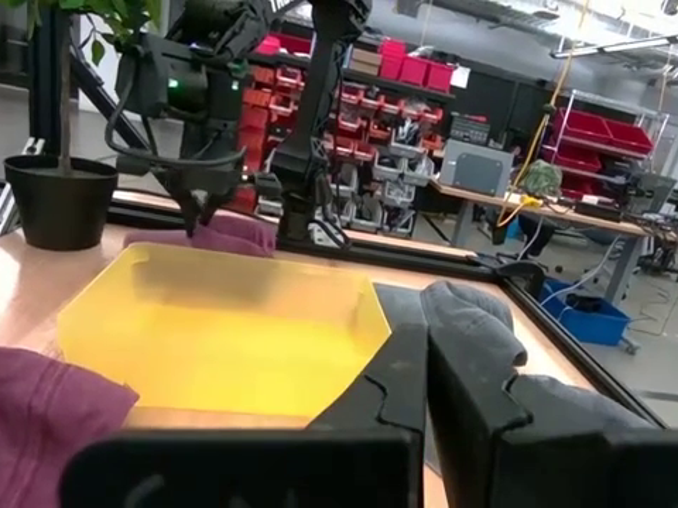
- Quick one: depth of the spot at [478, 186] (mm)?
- 2238 mm or so.
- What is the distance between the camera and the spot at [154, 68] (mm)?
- It's roughly 437 mm from the lens.
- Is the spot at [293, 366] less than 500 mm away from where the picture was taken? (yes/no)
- yes
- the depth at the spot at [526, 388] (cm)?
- 6.7 cm, roughly.
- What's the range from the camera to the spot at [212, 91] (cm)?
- Approximately 49.1 cm.
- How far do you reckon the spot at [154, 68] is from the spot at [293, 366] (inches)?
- My estimate is 11.9 in.
